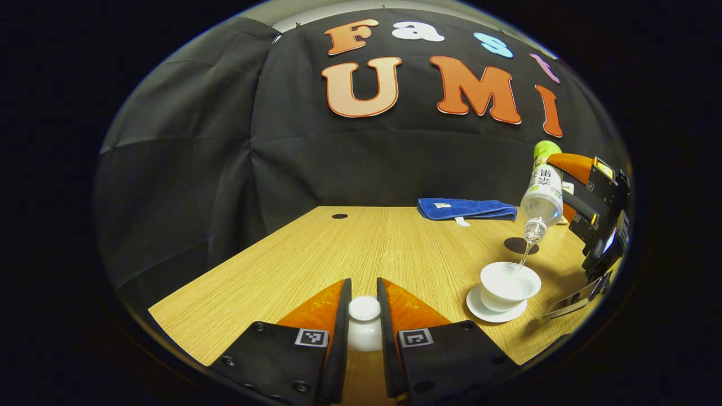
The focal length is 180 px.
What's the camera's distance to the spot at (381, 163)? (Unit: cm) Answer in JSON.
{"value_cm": 65.7}

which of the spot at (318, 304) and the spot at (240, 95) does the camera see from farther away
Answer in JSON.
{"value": "spot at (240, 95)"}

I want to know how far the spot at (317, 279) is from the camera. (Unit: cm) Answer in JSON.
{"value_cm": 26.7}

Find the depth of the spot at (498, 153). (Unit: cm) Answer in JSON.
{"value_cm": 51.4}

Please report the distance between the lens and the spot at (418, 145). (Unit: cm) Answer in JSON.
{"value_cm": 60.3}

